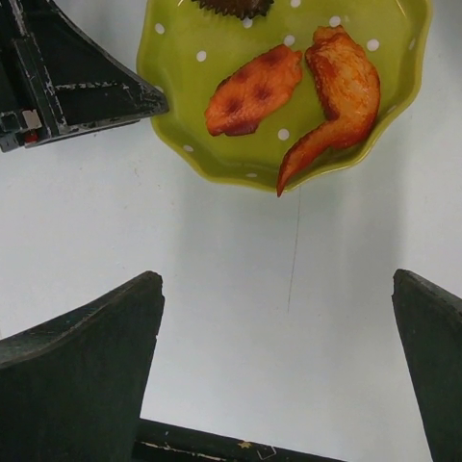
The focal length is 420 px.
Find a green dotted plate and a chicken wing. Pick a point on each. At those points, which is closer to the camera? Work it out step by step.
Green dotted plate: at (199, 43), depth ≈ 29.3 cm
Chicken wing: at (253, 91), depth ≈ 26.1 cm
Comparison: 26.1 < 29.3
Answer: chicken wing
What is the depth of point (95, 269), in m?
0.323
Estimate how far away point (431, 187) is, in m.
0.258
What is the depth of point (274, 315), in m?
0.284
